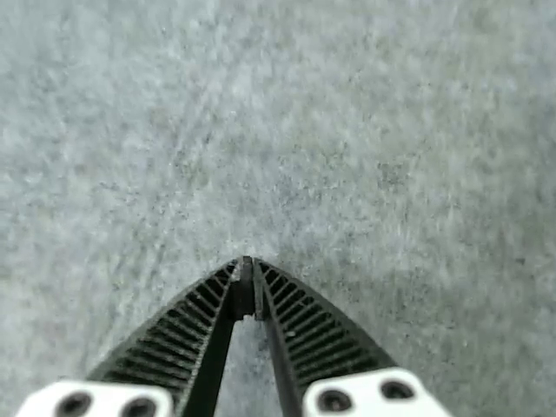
What's the range from the camera to the spot at x=445, y=93 in cm?
=> 12.0
Is the spot at x=255, y=207 less than 6.3 centimetres away from where the picture was taken? Write 1 for yes and 0 for no.
=> 0
Which one's nearer, the spot at x=390, y=395 or the spot at x=412, y=120?
=> spot at x=390, y=395
Does the spot at x=97, y=250 fall at a range of less than 5.8 centimetres from the camera? Write 1 for yes and 0 for no.
=> 0
